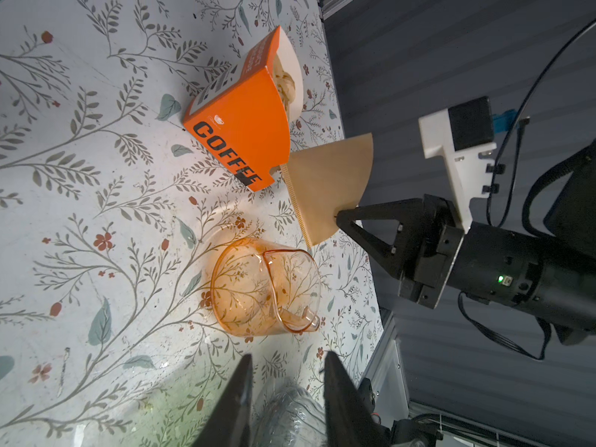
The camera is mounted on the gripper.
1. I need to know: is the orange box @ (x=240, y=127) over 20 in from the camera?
No
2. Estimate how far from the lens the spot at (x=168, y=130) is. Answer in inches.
The spot at (x=168, y=130) sits about 9.4 in away.
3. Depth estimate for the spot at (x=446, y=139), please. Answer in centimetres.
Maybe 19.4 cm.
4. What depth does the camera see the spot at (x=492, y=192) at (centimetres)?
Roughly 20.4 cm.
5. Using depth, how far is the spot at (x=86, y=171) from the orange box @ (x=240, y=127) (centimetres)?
approx 12.7 cm
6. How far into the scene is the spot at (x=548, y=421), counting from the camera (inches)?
That's 22.5 in.
